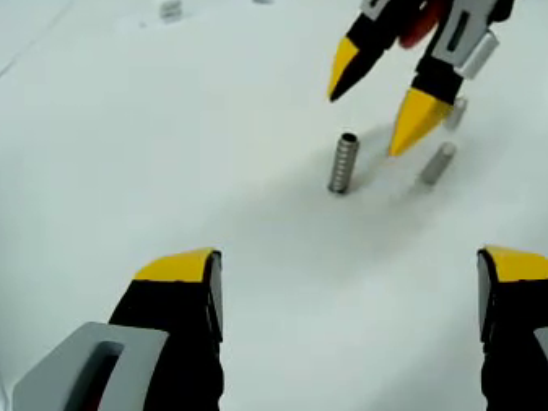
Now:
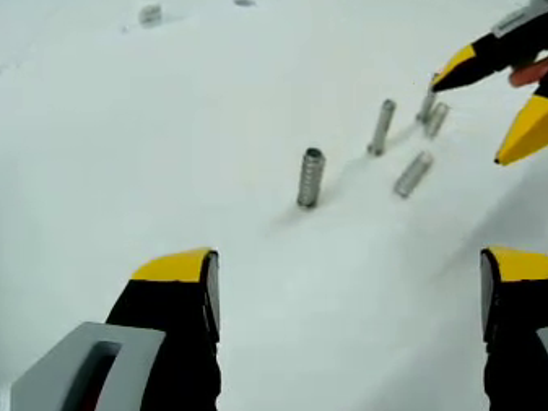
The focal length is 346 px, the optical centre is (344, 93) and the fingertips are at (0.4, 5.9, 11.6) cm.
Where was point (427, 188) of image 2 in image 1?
[451, 178]
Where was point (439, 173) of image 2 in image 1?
[461, 163]
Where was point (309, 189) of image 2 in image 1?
[342, 174]
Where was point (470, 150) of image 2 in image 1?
[488, 142]
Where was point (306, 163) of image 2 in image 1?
[340, 147]
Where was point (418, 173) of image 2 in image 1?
[441, 163]
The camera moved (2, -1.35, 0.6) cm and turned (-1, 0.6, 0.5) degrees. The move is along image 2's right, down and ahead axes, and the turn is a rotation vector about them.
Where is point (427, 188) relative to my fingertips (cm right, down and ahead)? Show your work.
In image 1: (451, 178)
Lens distortion: too large to triangulate
Depth by eye ≈ 29.4 cm
Right of the camera ≈ 7.5 cm
Down from the camera ≈ 8.5 cm
Offset = (right, down, depth) - fingertips = (7.5, 8.5, 29.4) - (0.4, 5.9, 11.6) = (7.1, 2.6, 17.8) cm
If I closed now, would that point be between the fingertips? no
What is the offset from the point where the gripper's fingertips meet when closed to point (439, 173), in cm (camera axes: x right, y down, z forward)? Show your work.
In image 1: (461, 163)
Lens distortion: too large to triangulate
Depth by eye ≈ 31.3 cm
Right of the camera ≈ 9.1 cm
Down from the camera ≈ 7.6 cm
Offset = (right, down, depth) - fingertips = (9.1, 7.6, 31.3) - (0.4, 5.9, 11.6) = (8.7, 1.7, 19.7) cm
If I closed now, would that point be between the fingertips? no
